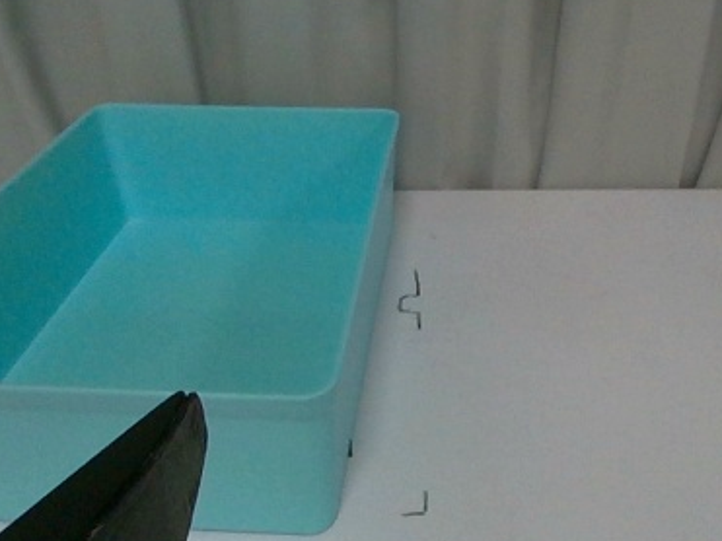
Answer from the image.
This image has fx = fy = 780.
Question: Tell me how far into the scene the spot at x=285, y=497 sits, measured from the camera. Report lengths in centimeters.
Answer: Roughly 37.5 cm

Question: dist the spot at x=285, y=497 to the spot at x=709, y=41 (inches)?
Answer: Roughly 16.8 in

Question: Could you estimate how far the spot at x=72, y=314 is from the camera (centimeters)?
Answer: Roughly 55.8 cm

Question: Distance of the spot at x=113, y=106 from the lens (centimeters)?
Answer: Roughly 58.4 cm

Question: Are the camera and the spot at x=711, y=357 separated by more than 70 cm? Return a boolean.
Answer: False

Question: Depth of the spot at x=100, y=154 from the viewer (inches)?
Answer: Roughly 23.6 in

